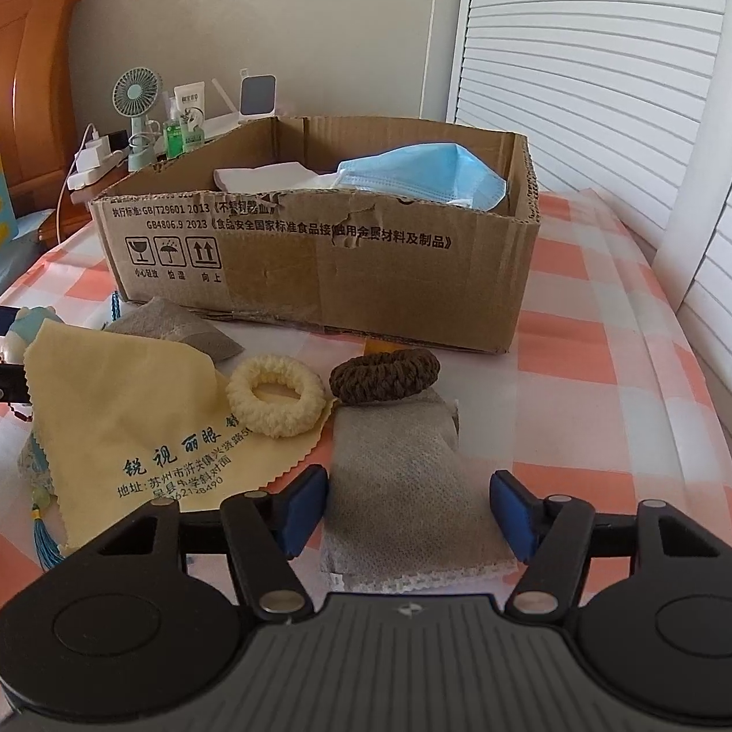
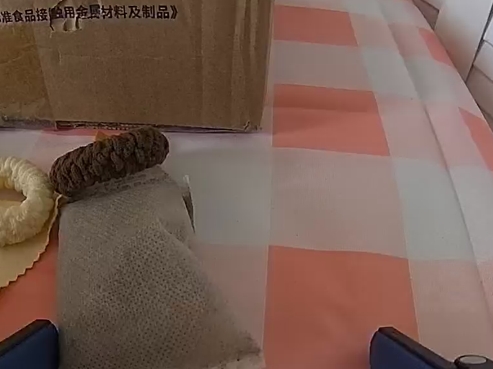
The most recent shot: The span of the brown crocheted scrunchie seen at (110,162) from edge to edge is 1.8 cm.
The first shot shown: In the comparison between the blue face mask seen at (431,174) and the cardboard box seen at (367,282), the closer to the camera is the cardboard box.
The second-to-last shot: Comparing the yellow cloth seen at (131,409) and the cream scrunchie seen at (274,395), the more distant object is the cream scrunchie.
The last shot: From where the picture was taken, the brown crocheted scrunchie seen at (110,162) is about 17.0 cm away.
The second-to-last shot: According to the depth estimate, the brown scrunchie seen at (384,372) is 17.2 cm from the camera.
